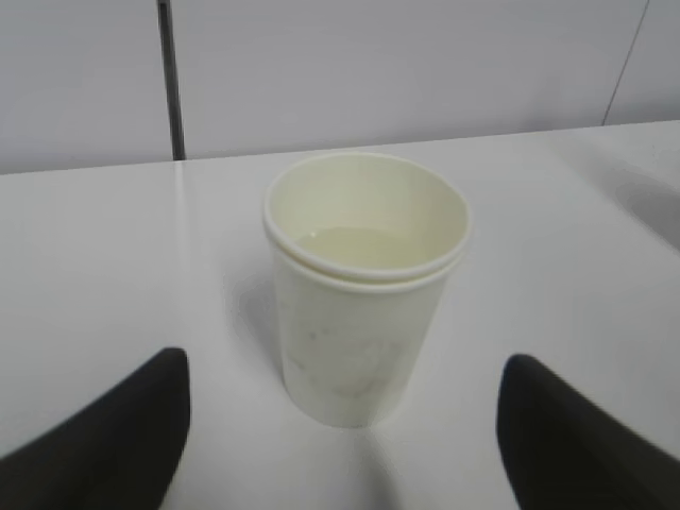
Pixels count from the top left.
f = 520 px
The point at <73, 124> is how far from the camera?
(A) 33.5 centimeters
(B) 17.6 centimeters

(A) 33.5 centimeters

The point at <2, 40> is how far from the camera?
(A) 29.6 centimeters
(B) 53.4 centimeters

(A) 29.6 centimeters

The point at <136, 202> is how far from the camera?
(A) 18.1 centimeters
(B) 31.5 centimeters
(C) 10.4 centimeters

(B) 31.5 centimeters

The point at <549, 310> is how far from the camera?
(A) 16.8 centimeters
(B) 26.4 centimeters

(B) 26.4 centimeters

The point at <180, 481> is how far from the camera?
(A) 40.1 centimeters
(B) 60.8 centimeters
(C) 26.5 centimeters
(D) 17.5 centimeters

(D) 17.5 centimeters

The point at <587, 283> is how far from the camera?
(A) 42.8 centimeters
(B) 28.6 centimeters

(B) 28.6 centimeters

